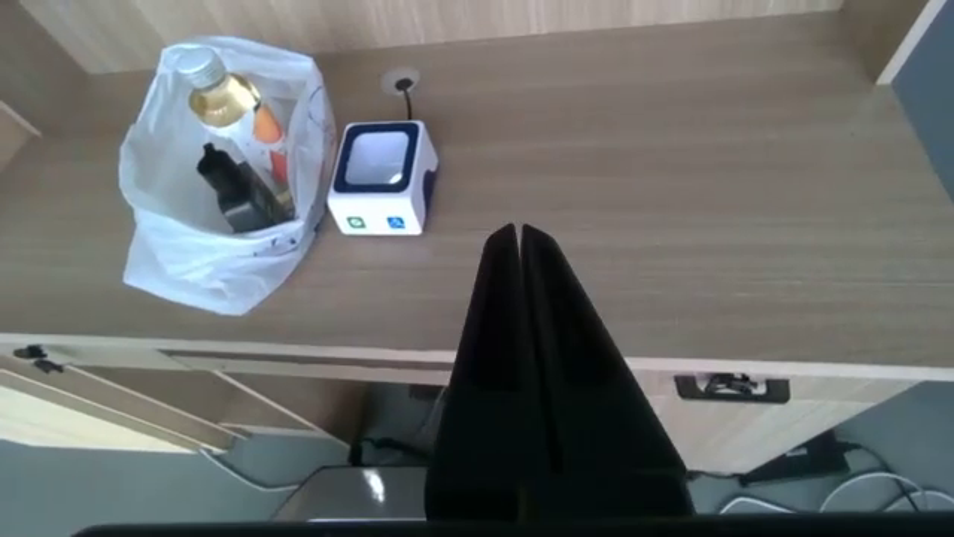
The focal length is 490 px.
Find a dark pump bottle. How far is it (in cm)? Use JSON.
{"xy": [249, 208], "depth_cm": 46.7}
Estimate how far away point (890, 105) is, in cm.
54.1
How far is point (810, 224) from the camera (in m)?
0.478
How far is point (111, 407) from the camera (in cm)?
88.9
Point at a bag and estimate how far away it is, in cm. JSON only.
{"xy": [206, 267], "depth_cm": 47.2}
